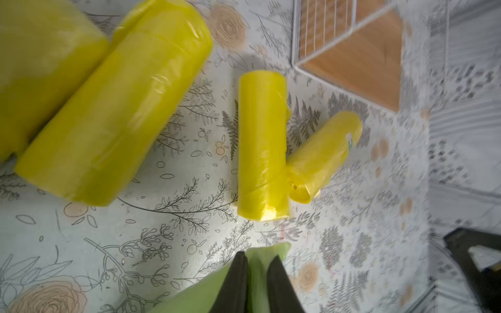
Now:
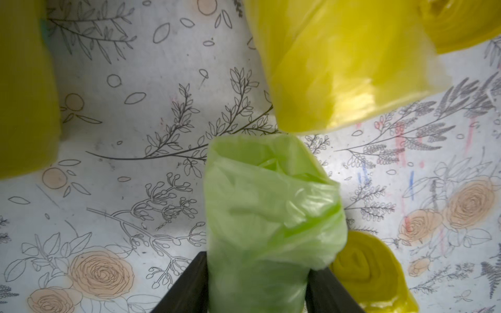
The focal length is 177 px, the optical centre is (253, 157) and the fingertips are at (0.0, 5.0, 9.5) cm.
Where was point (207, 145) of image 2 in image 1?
[194, 212]
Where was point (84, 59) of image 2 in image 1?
[151, 149]
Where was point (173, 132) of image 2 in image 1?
[178, 200]
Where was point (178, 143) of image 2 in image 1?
[178, 206]
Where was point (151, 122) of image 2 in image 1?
[169, 191]
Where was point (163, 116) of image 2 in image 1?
[178, 190]
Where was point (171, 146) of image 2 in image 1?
[173, 208]
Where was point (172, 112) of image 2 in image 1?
[183, 189]
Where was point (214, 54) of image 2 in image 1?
[215, 170]
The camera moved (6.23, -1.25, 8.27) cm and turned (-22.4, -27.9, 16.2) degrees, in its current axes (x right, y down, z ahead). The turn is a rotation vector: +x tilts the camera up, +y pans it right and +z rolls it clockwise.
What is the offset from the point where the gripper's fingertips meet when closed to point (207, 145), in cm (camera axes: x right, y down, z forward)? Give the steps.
Same point in image 1: (194, 212)
Lens distortion: small
Without the rotation = (194, 212) rotated by (22.4, 27.9, -16.2) degrees = (290, 141)
Parallax in x = 290 - 207 = 83 px
Pixels from centre = 290 - 253 = 37 px
Depth = (focal length * move right - pixels from centre * move ahead) / parallax = (177 * 6.23 - 37 * 8.27) / 83 = (1102.71 - 305.99) / 83 = 796.72 / 83 = 9.6 cm
Right of the camera = (x - centre x) * depth / focal length = (207 - 253) * 9.6 / 177 = -2.5 cm
Down from the camera = (y - centre y) * depth / focal length = (145 - 157) * 9.6 / 177 = -0.7 cm
From the fingertips = (right, down, depth) - fingertips = (-2.5, -0.7, 9.6) - (0.0, 5.0, 9.5) = (-2.5, -5.7, 0.1) cm
If I closed now, would that point be between the fingertips? no
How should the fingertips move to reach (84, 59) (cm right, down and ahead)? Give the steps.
Same point in image 1: (151, 149)
Lens distortion: small
Without the rotation = (151, 149) rotated by (22.4, 27.9, -16.2) degrees = (235, 97)
Parallax in x = 235 - 84 = 151 px
Pixels from centre = 235 - 253 = -18 px
Depth = (focal length * move right - pixels from centre * move ahead) / parallax = (177 * 6.23 - (-18) * 8.27) / 151 = (1102.71 - (-148.86)) / 151 = 1251.57 / 151 = 8.3 cm
Right of the camera ≈ -7.9 cm
Down from the camera ≈ -4.3 cm
From the fingertips = (right, down, depth) - fingertips = (-7.9, -4.3, 8.3) - (0.0, 5.0, 9.5) = (-7.9, -9.3, -1.2) cm
If I closed now, would that point be between the fingertips? no
